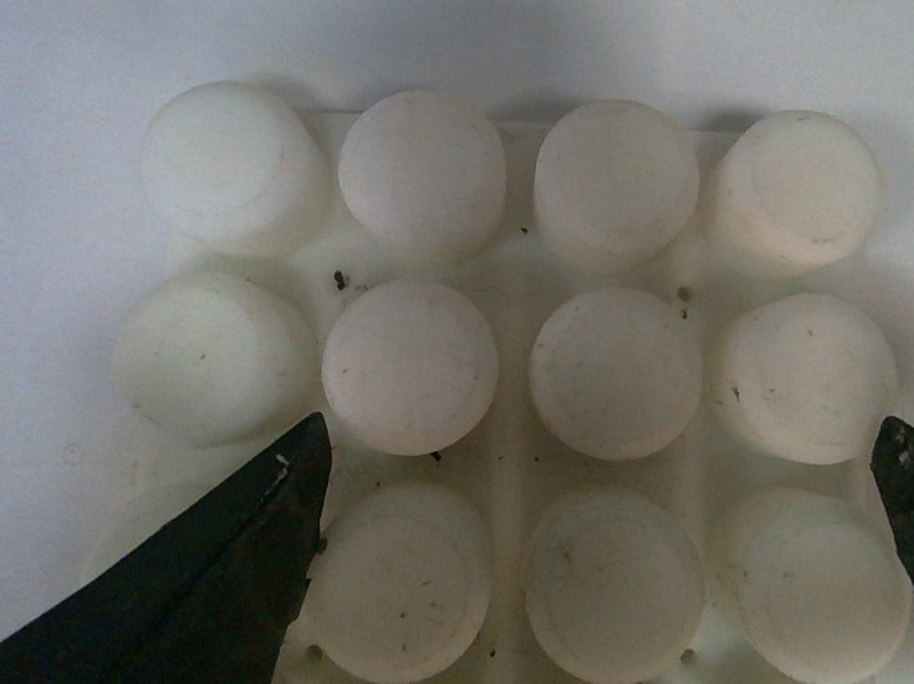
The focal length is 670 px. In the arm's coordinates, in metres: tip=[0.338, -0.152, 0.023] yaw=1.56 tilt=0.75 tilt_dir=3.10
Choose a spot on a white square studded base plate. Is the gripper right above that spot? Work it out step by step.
White square studded base plate: at (513, 302)
Going straight down, the gripper lands at: (585, 441)
Offset right in the image ≈ -0.011 m
Offset up in the image ≈ 0.023 m
Image right, in the arm's axes = (cos(yaw), sin(yaw)) = (cos(1.56), sin(1.56)) = (0.011, 1.000)
Image up, in the arm's axes = (-sin(yaw), cos(yaw)) = (-1.000, 0.011)
Move = offset right · image right + offset up · image up = -0.011 · (0.011, 1.000) + 0.023 · (-1.000, 0.011) = (-0.023, -0.011) m
Goal = tip + move = (0.338, -0.152) + (-0.023, -0.011) = (0.315, -0.163) m
Distance to move = √((-0.023)² + (-0.011)²) = 0.025 m
Lined up (within 0.02 m)? 0.025 ≥ 0.02, so no
